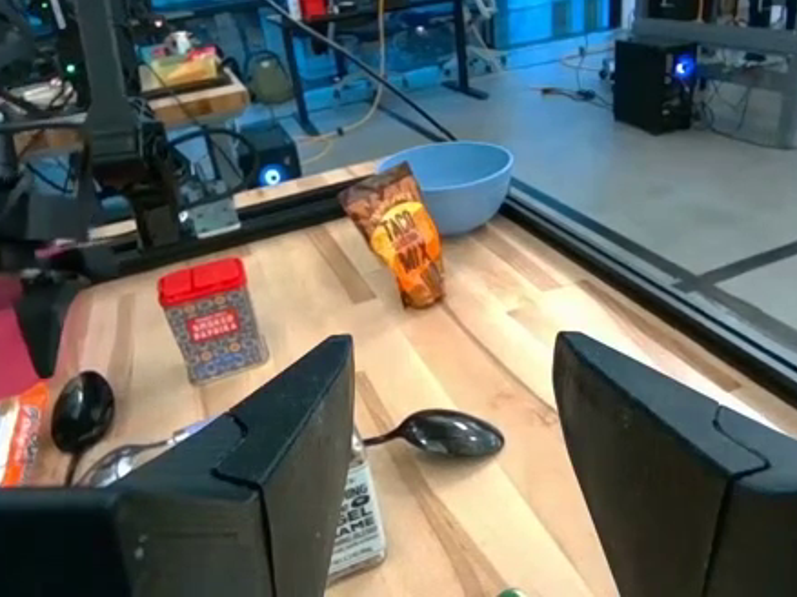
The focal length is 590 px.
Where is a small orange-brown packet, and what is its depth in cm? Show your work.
Location: (383, 204)
Edges: (371, 177), (434, 303)
Apparent span = √((434 - 371)² + (303 - 177)²) = 141 px
Real span ≈ 12.2 cm
Distance from the camera = focal length · real span / apparent span = 590 · 12.2 / 141 = 51.0 cm
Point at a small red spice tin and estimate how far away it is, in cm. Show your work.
Location: (204, 297)
Edges: (196, 267), (229, 371)
Apparent span = √((229 - 196)² + (371 - 267)²) = 109 px
Real span ≈ 8.7 cm
Distance from the camera = focal length · real span / apparent span = 590 · 8.7 / 109 = 47.1 cm
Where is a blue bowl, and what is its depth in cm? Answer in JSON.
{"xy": [459, 168], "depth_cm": 70.3}
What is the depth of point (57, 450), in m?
0.421
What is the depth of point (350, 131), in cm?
403.9
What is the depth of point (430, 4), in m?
4.448
